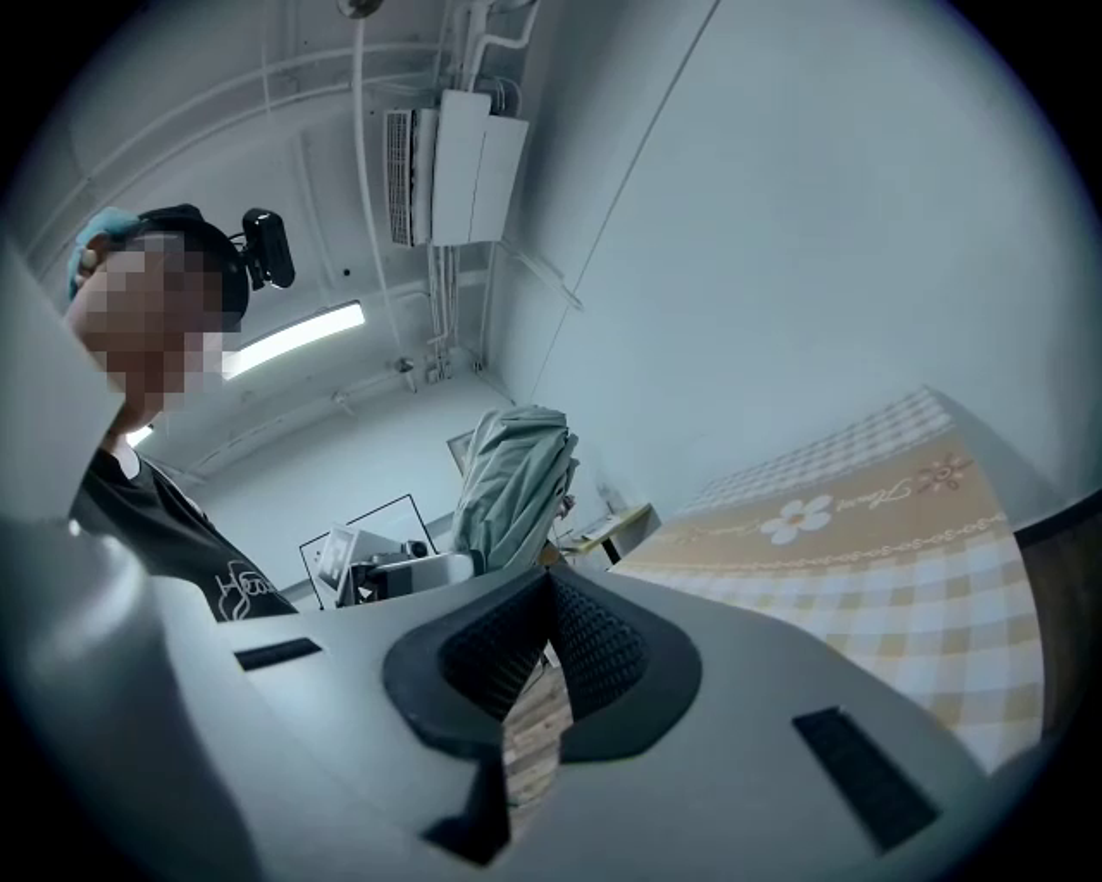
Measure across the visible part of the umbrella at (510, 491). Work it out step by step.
True size ≈ 7.4 cm
Endpoints: (461, 480), (560, 502)
Apparent size = √((560 − 461)² + (502 − 480)²) = 101 px
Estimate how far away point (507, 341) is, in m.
2.17
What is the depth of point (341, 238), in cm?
101.4
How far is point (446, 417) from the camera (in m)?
2.37
